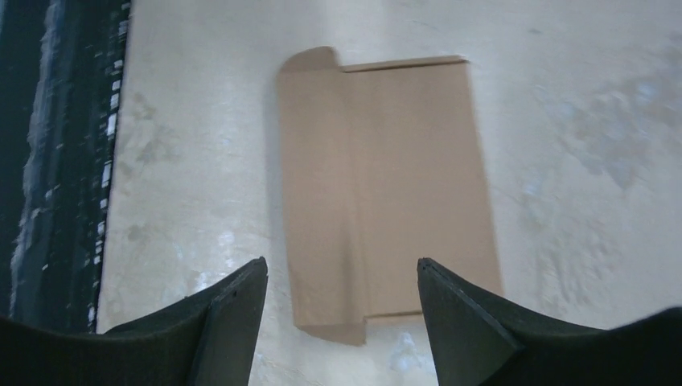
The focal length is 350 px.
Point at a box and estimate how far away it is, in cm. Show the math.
Pixel: (384, 184)
Edges: (371, 64), (399, 320)
Size in pixels = √((399 − 371)² + (320 − 64)²) = 258 px
Physical size ≈ 18.0 cm
Distance = focal length × physical size / size in pixels = 350 × 18.0 / 258 = 24.4 cm
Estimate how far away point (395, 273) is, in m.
0.231
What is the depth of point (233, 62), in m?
0.314
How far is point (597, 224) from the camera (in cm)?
28.3
